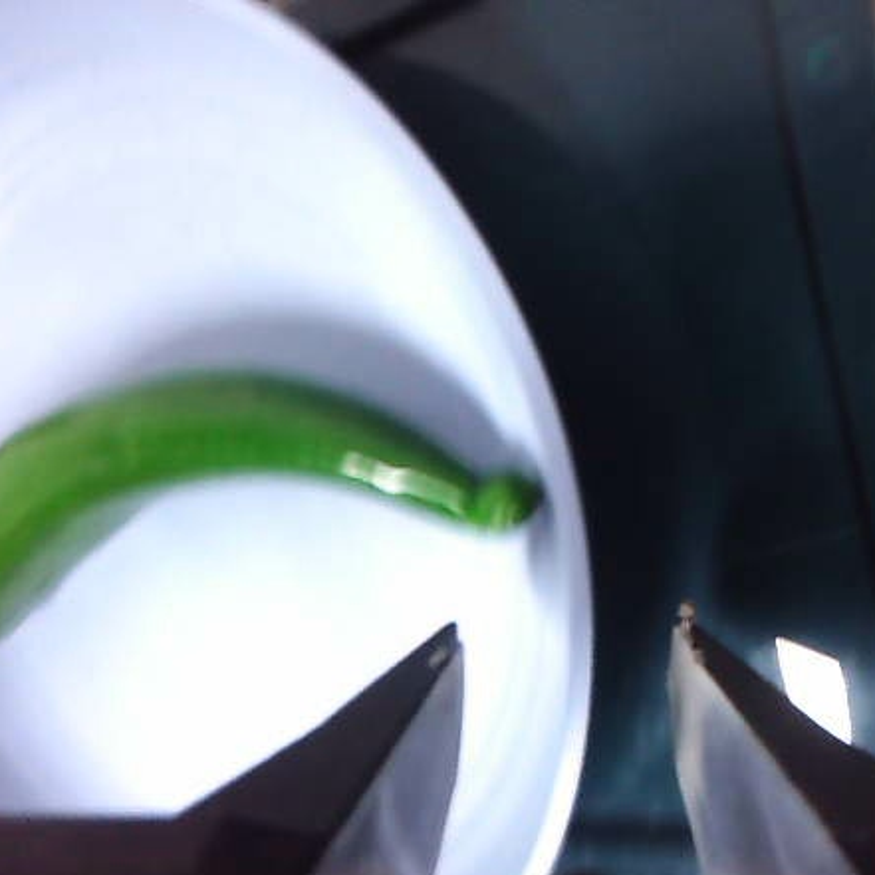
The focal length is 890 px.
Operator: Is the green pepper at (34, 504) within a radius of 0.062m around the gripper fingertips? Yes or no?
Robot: no
